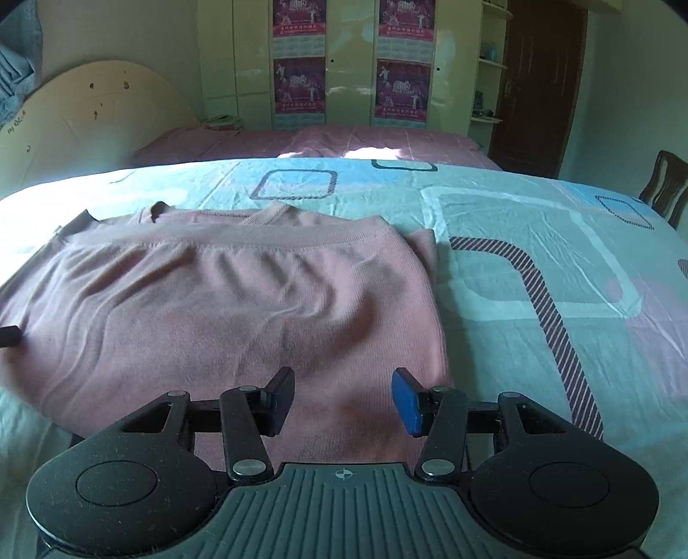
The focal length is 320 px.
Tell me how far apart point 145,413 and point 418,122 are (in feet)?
8.185

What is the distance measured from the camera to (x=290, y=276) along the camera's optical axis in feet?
0.825

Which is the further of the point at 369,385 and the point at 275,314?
the point at 275,314

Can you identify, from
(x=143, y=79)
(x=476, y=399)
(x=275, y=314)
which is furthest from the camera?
(x=143, y=79)

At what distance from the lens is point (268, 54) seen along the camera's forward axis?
1.812 m

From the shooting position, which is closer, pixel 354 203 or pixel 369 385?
pixel 369 385

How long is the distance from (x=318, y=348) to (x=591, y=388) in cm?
19.9

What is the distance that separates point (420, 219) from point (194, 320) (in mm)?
247

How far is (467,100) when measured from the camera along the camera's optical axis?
1942 mm

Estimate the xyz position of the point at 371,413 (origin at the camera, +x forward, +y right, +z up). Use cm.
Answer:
(16.8, 1.5, -6.4)

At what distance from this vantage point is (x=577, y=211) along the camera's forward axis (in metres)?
0.381

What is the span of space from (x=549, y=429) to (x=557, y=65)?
3.413 m

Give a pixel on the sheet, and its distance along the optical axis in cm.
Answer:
(538,258), 28.8 cm

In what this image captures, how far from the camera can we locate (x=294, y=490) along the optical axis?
0.051 meters

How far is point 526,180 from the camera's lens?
1.500 feet

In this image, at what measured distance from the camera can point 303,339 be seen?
0.673ft

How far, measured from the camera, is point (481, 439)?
145 millimetres

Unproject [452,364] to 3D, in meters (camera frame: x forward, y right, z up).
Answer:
(0.199, 0.071, -0.044)
